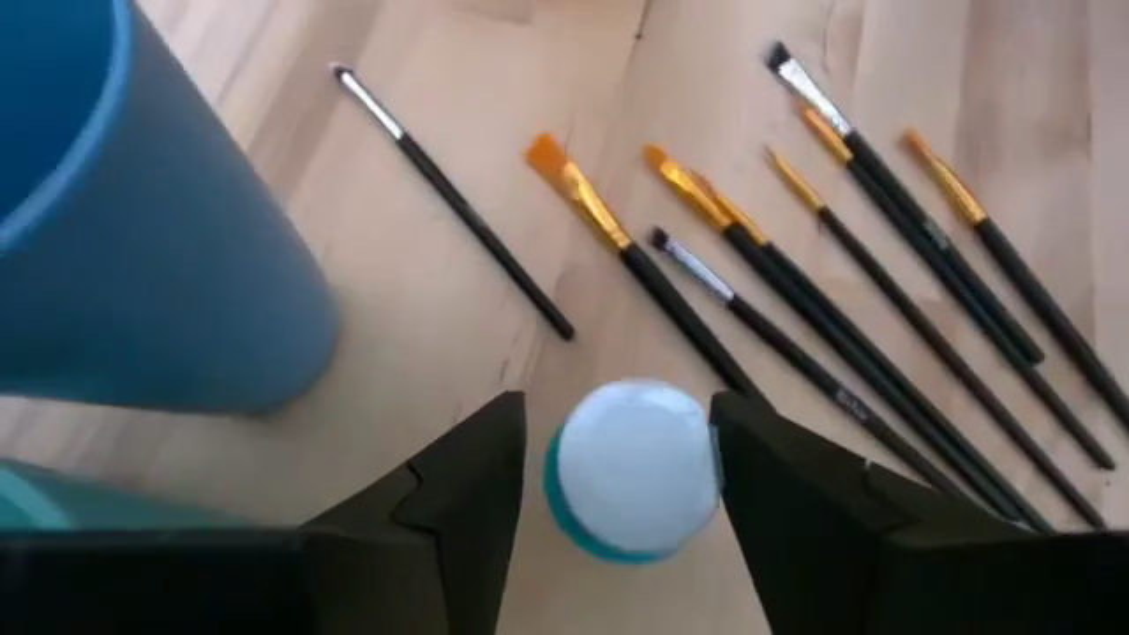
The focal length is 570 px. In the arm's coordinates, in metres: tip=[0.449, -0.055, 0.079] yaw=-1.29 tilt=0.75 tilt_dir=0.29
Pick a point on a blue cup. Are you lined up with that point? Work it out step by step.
Blue cup: pixel (170, 314)
Spot straight below the gripper: (621, 421)
Gap right in the picture ~ -0.089 m
Gap up in the picture ~ 0.019 m
Picture right, in the arm's axes = (cos(yaw), sin(yaw)) = (cos(-1.29), sin(-1.29)) = (0.277, -0.961)
Picture up, in the arm's axes = (-sin(yaw), cos(yaw)) = (0.961, 0.277)
Move = gap right * picture right + gap up * picture up = -0.089 * (0.277, -0.961) + 0.019 * (0.961, 0.277) = (-0.006, 0.091) m
Goal = tip + move = (0.449, -0.055) + (-0.006, 0.091) = (0.443, 0.036) m
Length of the move = sqrt((-0.006)**2 + 0.091**2) = 0.091 m
Lined up (within 0.02 m)? 0.091 >= 0.02, so no
